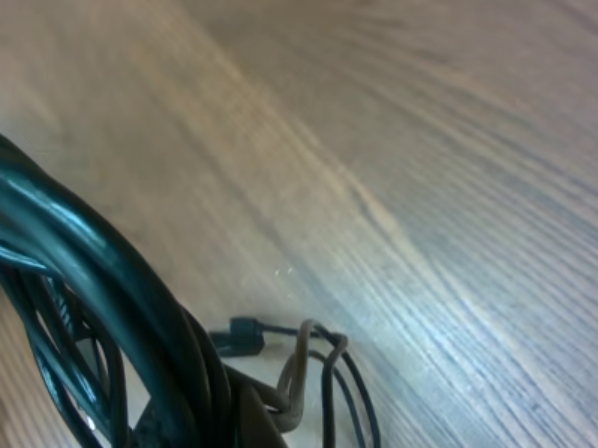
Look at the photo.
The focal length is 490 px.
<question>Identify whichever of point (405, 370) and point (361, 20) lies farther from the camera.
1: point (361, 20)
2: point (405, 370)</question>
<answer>1</answer>
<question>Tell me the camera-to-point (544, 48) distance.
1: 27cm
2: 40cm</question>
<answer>2</answer>
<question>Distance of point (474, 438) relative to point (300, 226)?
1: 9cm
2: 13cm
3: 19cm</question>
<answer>3</answer>
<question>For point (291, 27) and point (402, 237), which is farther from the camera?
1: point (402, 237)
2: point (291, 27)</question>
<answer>2</answer>
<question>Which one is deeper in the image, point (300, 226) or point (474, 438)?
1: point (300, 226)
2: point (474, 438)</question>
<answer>1</answer>
